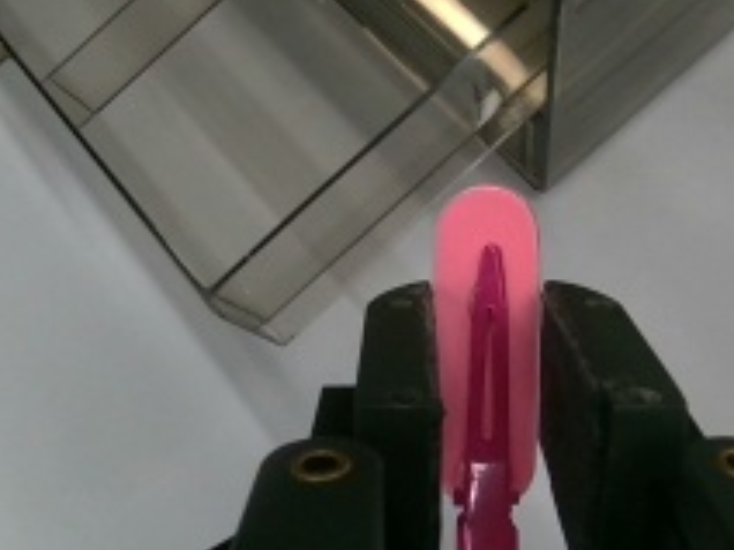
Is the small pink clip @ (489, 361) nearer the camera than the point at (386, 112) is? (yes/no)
Yes.
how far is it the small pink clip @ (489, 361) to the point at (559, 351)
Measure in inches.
Around 0.3 inches.
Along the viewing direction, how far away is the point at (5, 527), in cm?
Around 19.4 centimeters.
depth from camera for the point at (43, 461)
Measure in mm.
Around 198 millimeters.
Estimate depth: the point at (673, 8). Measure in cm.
Around 15.7 centimeters.
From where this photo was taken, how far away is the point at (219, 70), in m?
Around 0.225 meters.
